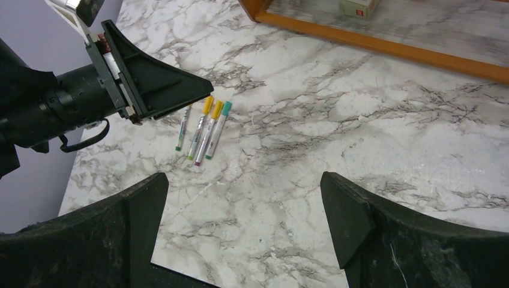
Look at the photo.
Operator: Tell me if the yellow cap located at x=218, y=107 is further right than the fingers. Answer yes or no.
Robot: no
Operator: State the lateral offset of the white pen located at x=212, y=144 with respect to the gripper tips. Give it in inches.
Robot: 3.0 to the left
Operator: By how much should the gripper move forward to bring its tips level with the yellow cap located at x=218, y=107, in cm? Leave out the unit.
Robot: 31.9
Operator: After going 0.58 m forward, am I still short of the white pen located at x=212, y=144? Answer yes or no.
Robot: no
